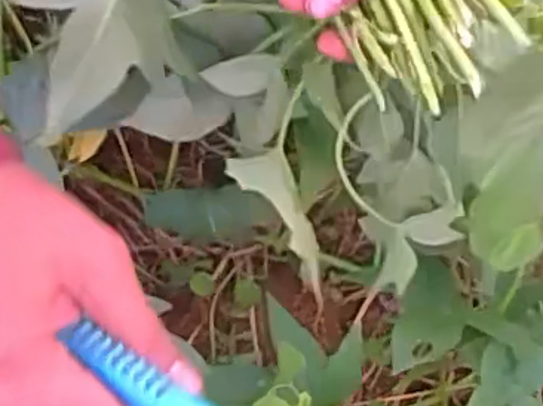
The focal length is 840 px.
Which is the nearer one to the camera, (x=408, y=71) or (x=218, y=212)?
(x=408, y=71)

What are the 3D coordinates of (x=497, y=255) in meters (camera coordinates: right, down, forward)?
(0.117, 0.027, 0.436)

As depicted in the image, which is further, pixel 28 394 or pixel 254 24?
pixel 254 24

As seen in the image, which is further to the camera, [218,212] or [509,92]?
[218,212]

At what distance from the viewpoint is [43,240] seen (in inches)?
12.16

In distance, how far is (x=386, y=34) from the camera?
0.399 meters

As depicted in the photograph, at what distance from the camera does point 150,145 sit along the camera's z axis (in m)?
0.755

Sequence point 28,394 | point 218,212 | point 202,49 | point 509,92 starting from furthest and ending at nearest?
point 218,212 → point 202,49 → point 509,92 → point 28,394

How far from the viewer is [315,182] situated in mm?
497

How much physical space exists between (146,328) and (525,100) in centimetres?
19.5

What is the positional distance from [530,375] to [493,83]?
0.809 feet

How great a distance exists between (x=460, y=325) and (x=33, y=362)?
342mm

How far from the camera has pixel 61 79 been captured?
0.433m

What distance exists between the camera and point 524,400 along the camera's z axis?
540 millimetres

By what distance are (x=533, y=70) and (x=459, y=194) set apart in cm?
12.3

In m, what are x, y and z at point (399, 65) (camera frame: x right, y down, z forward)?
(0.060, -0.064, 0.400)

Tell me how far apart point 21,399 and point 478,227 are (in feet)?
0.840

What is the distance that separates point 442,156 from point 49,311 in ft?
0.883

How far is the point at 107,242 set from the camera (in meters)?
0.319

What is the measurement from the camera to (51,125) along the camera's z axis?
0.431m

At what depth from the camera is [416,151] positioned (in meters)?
0.495

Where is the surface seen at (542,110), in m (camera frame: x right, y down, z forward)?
(0.119, -0.040, 0.375)

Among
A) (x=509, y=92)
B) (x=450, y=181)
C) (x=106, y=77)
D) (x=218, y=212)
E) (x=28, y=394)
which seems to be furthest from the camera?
(x=218, y=212)
